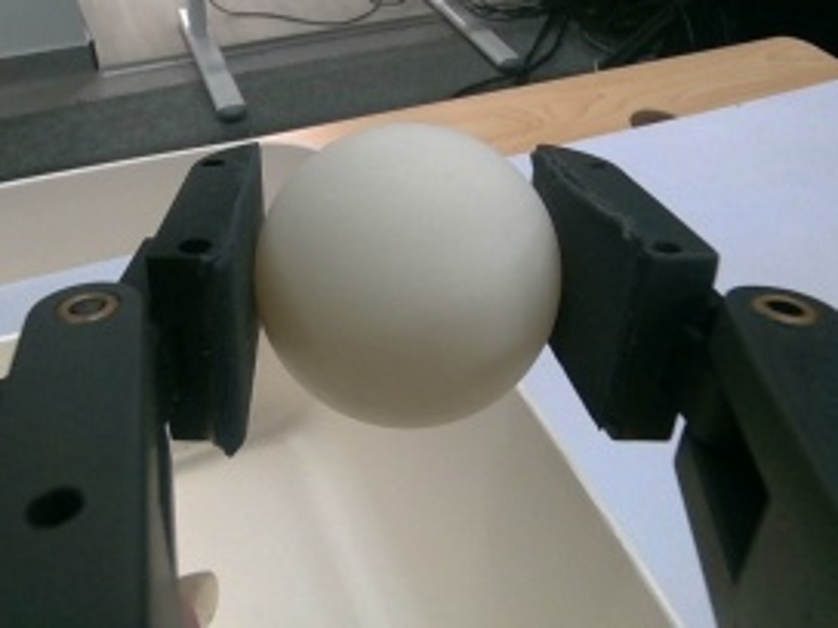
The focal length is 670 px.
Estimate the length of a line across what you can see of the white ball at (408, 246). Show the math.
True size ≈ 4.6 cm
Edge pixels: (408, 127), (408, 426)
Apparent size = 426 − 127 = 299 px
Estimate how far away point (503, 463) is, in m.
0.17
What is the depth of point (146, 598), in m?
0.05
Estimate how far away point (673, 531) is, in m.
0.28
